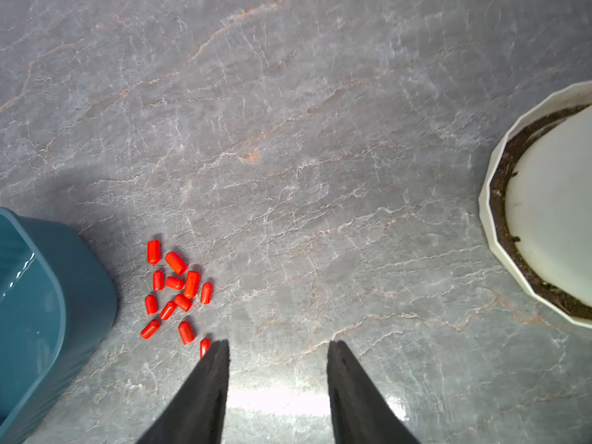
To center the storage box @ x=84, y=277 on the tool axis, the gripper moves 180 mm to the left and 63 mm down.
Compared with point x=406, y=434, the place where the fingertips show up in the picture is higher.
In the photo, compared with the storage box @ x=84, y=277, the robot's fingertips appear lower.
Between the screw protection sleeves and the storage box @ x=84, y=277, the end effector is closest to the screw protection sleeves.
